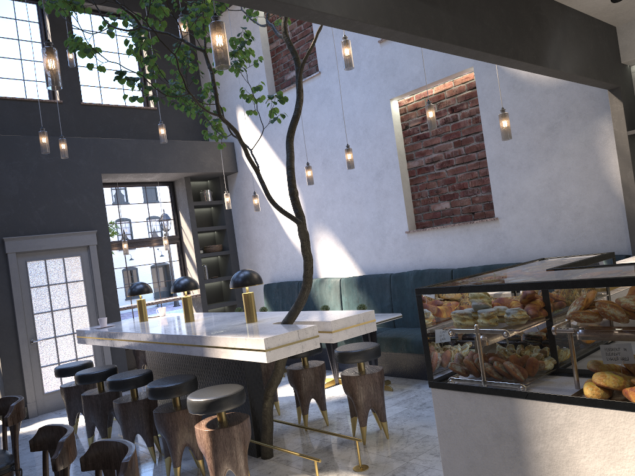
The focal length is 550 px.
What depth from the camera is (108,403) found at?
16.2ft

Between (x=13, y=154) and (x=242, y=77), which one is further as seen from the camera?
(x=242, y=77)

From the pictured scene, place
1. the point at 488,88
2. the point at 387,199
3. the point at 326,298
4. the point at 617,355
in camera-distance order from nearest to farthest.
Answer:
the point at 617,355
the point at 488,88
the point at 387,199
the point at 326,298

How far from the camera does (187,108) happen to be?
150 inches

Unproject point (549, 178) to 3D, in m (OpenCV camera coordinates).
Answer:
(2.20, -0.61, 5.22)

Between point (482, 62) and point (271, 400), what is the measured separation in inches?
155

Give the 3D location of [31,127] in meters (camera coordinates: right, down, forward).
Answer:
(-4.04, -1.64, 7.76)

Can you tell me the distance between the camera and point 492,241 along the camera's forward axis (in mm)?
5728

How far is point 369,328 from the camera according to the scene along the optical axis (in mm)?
3918

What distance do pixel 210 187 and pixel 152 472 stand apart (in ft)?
19.4

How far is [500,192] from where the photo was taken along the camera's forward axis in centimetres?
561

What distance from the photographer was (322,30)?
7.29 m

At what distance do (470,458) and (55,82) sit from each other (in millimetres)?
2790

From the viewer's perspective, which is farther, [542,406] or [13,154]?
[13,154]

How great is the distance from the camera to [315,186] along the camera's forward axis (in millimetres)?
7697

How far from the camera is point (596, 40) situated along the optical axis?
4185 mm

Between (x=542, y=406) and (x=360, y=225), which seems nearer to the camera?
(x=542, y=406)

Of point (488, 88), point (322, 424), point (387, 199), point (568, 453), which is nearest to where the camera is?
point (568, 453)

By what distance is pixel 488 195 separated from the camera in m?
5.88

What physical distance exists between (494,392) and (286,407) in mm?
3665

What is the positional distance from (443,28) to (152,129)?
7.02 meters

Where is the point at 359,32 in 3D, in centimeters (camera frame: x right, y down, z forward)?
(20, -97, 254)

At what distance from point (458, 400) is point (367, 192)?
4795 millimetres
